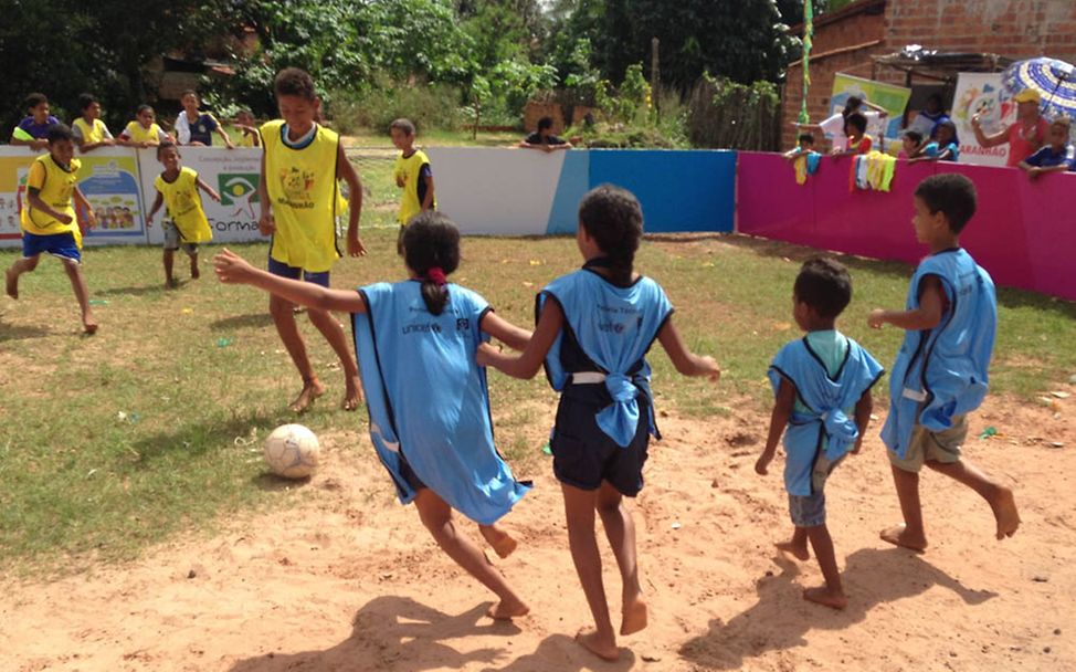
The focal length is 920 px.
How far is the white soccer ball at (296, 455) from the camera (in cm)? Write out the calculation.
Opposite edges: (263, 451), (321, 451)
True span: about 31.4 cm
Span in the image = 321 - 263 = 58 px
Depth = focal length * true span / span in the image = 920 * 31.4 / 58 = 498.1 cm
